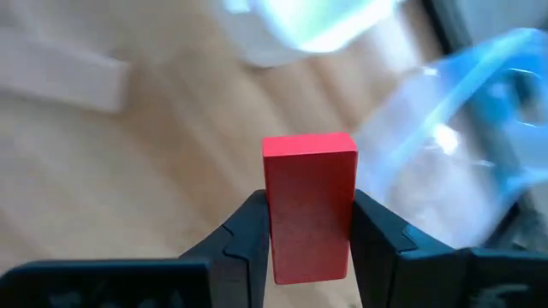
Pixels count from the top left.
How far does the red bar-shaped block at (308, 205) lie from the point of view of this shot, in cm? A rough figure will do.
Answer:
About 9 centimeters from the camera.
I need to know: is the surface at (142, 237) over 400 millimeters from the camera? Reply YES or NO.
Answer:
NO.
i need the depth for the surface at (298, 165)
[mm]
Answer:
Maybe 86 millimeters.
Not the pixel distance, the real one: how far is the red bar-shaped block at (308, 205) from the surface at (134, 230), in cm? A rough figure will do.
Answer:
approx 15 centimeters
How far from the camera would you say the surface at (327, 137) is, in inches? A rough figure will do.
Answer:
Somewhere near 4 inches.
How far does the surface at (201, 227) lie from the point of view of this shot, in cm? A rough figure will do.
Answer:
Its depth is about 20 centimeters.
